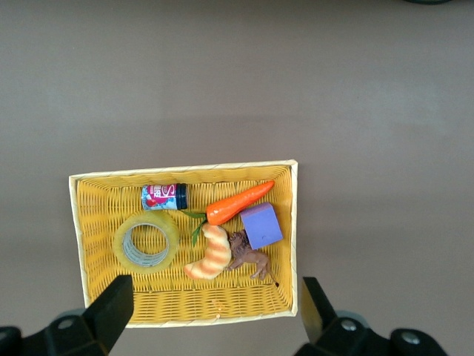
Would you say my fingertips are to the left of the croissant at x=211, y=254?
no
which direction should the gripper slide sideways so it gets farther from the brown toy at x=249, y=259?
left
